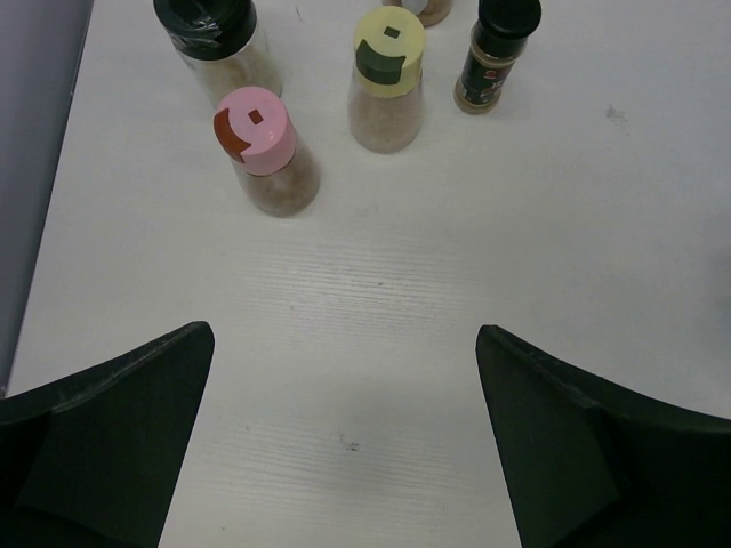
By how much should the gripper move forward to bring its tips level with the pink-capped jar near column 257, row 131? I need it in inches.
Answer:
Something like 6.4 in.
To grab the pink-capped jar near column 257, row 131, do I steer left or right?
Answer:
Left, I think.
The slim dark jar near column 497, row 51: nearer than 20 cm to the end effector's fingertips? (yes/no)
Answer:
No
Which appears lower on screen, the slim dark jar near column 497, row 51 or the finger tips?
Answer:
The finger tips are lower in the photo.
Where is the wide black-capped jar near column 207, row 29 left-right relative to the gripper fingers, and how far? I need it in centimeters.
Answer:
Maybe 9.3 cm to the left.
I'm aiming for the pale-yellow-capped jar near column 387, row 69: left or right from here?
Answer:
Easy: right.
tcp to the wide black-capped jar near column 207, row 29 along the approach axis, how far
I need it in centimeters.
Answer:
21.9 cm in the pointing direction.
